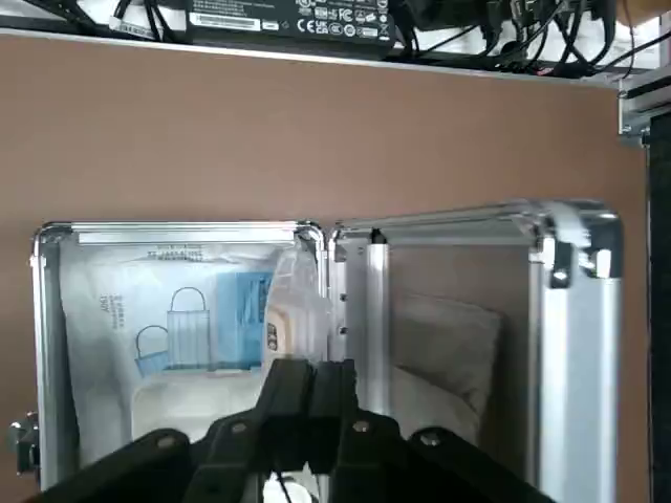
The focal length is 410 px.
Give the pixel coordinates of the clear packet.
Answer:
[300, 308]

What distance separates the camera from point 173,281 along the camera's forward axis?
0.816 feet

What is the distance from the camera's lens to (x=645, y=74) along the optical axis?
1.528 feet

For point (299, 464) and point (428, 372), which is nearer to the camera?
point (299, 464)

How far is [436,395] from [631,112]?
48.4cm

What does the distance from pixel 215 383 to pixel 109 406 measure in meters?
0.069

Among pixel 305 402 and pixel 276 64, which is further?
pixel 276 64

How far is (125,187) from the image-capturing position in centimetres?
32.9

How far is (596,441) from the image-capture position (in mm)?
118

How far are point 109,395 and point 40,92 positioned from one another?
0.237 meters

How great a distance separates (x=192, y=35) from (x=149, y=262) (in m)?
0.206

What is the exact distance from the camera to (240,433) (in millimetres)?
99

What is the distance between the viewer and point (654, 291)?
51.5 centimetres

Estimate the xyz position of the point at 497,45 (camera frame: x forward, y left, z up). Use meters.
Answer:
(0.413, -0.163, 0.216)

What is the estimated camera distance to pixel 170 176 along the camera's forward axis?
13.35 inches

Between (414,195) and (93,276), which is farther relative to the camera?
(414,195)

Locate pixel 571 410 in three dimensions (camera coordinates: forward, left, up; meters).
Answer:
(0.115, -0.066, -0.044)

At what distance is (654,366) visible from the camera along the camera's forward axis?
52.2 cm
